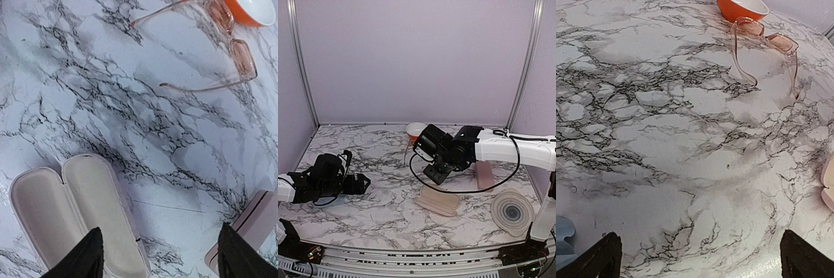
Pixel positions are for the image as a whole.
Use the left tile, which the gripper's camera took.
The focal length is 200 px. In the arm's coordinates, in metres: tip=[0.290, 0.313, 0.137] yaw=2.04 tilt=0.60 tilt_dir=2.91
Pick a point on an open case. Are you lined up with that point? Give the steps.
Open case: pixel (76, 214)
Where the gripper would land if it went straight down: (117, 191)
Gap right in the image ≈ -0.042 m
Gap up in the image ≈ -0.030 m
Image right, in the arm's axes = (cos(yaw), sin(yaw)) = (cos(2.04), sin(2.04)) = (-0.452, 0.892)
Image up, in the arm's axes = (-sin(yaw), cos(yaw)) = (-0.892, -0.452)
Move = gap right × image right + gap up × image up = -0.042 × (-0.452, 0.892) + (-0.030) × (-0.892, -0.452) = (0.046, -0.024) m
Target = tip + move = (0.290, 0.313) + (0.046, -0.024) = (0.336, 0.289) m
Distance to move = √(0.046² + (-0.024)²) = 0.052 m
Lined up (within 0.02 m)? 0.052 ≥ 0.02, so no
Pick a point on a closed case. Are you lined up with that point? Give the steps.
Closed case: pixel (248, 223)
Where the gripper would land if it went straight down: (117, 191)
Gap right in the image ≈ 0.194 m
Gap up in the image ≈ -0.082 m
Image right, in the arm's axes = (cos(yaw), sin(yaw)) = (cos(2.04), sin(2.04)) = (-0.452, 0.892)
Image up, in the arm's axes = (-sin(yaw), cos(yaw)) = (-0.892, -0.452)
Move = gap right × image right + gap up × image up = 0.194 × (-0.452, 0.892) + (-0.082) × (-0.892, -0.452) = (-0.015, 0.210) m
Target = tip + move = (0.290, 0.313) + (-0.015, 0.210) = (0.275, 0.523) m
Distance to move = √((-0.015)² + 0.210²) = 0.211 m
Lined up (within 0.02 m)? 0.211 ≥ 0.02, so no
